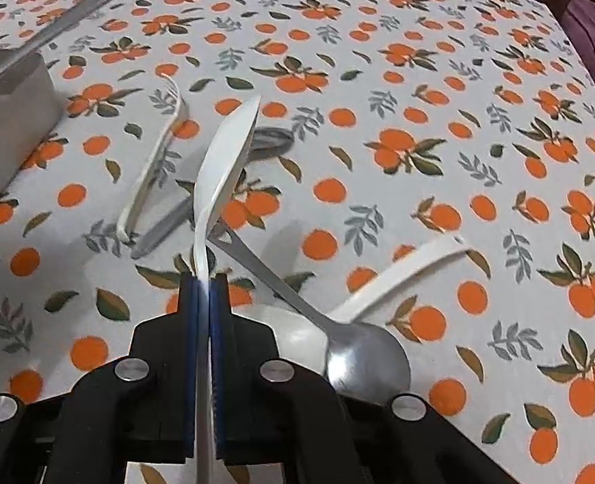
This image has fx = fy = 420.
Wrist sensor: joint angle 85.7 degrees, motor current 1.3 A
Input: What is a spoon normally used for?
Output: It is used for eating, stirring or serving food.
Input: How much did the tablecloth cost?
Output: Can't tell from the photo.
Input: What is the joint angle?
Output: 85.7 degrees
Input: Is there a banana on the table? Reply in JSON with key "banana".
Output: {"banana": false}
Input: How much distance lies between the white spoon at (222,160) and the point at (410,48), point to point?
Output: ~12.7 inches.
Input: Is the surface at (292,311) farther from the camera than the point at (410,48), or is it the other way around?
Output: The point at (410,48).
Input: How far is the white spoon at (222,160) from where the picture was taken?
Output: ~5.6 inches.
